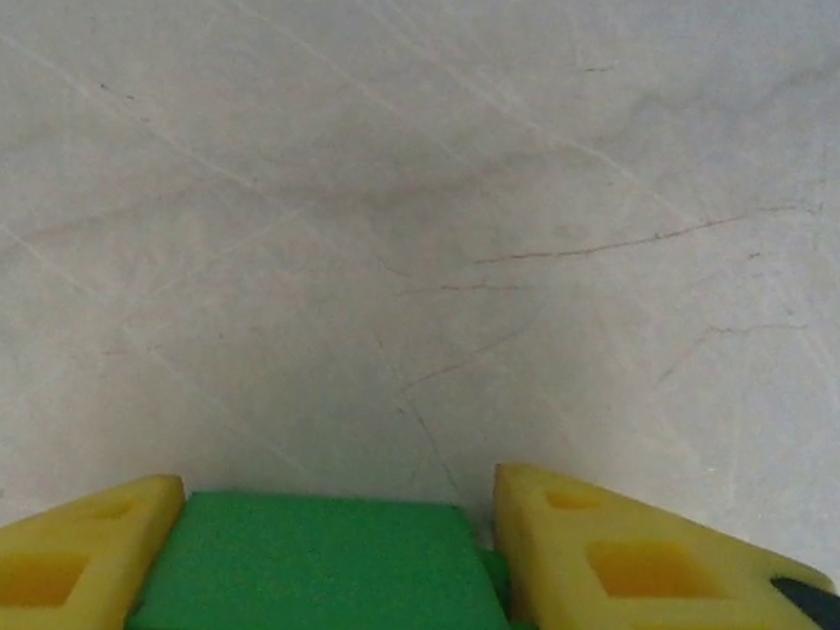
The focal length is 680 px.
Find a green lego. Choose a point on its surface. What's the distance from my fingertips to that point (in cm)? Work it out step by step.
Where the fingertips would meet: at (330, 510), depth ≈ 9.3 cm
Green lego: at (283, 580), depth ≈ 7.4 cm
Forward = object depth − fingertip depth = 7.4 − 9.3 = -1.9 cm
Right of the fingertips ≈ -0.5 cm
Down from the fingertips ≈ 0.1 cm
Straight-line distance = √(forward² + right² + down²) = √((-1.9)² + (-0.5)² + 0.1²) = 2.0 cm
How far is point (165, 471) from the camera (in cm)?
9.8
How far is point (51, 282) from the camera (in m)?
0.10
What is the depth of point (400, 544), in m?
0.08
